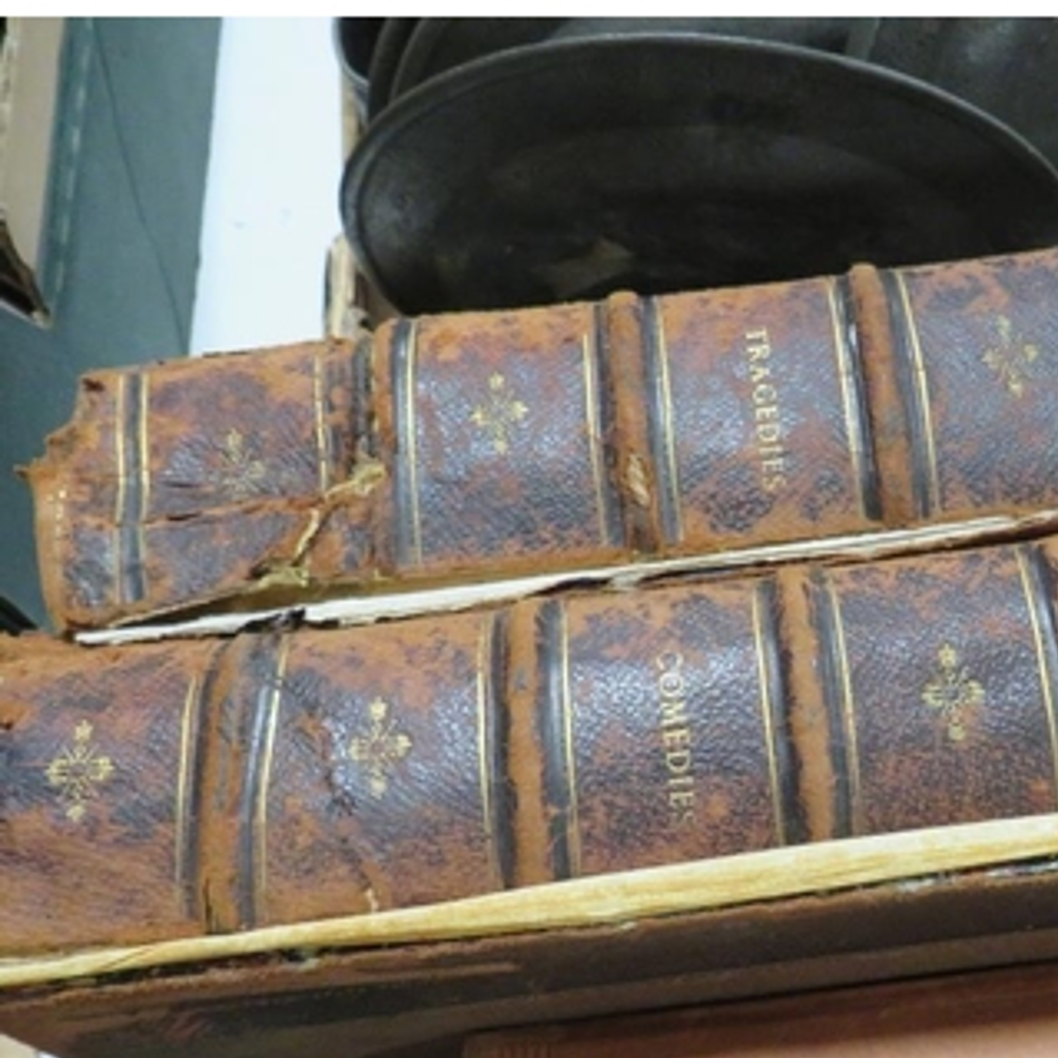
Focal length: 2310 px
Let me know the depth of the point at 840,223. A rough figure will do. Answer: 59 centimetres
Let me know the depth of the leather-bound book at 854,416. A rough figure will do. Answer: 50 centimetres
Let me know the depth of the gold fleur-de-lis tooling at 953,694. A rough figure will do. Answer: 47 centimetres
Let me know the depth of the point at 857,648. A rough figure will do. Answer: 47 centimetres
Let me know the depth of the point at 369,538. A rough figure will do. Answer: 50 centimetres
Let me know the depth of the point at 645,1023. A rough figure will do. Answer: 48 centimetres
